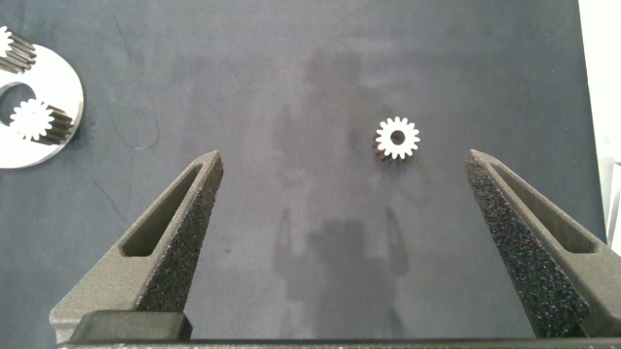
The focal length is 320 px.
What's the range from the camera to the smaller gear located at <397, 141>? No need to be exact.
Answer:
Close to 12 in.
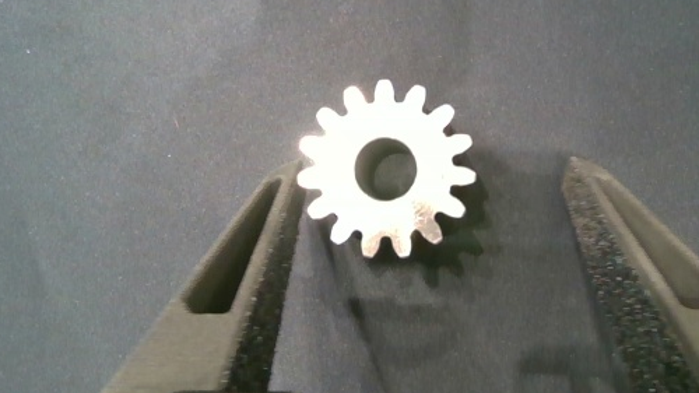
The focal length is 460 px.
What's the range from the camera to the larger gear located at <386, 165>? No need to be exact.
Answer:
Close to 5 in.
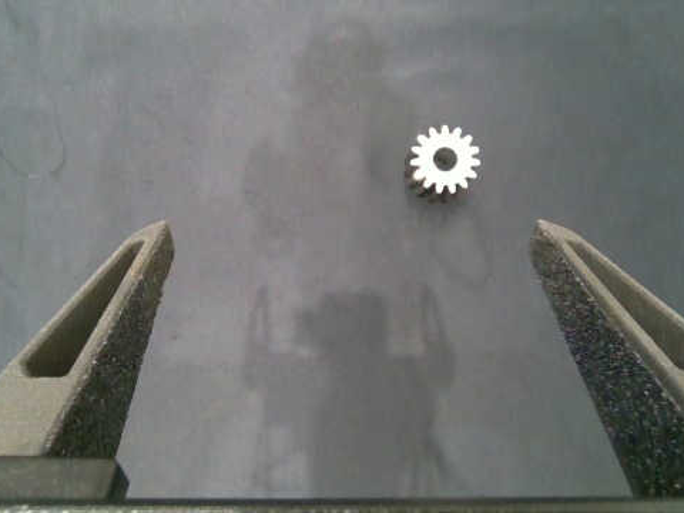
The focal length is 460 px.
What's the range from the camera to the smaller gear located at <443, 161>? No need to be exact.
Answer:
Close to 12 in.
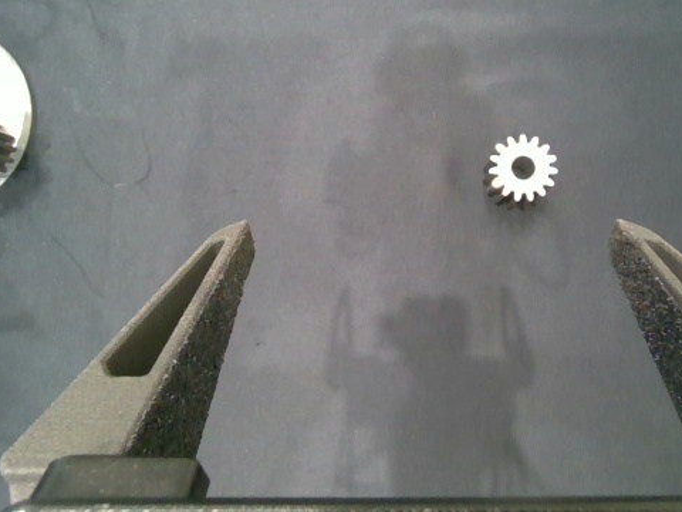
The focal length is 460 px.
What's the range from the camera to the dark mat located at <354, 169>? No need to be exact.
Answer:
Close to 12 in.
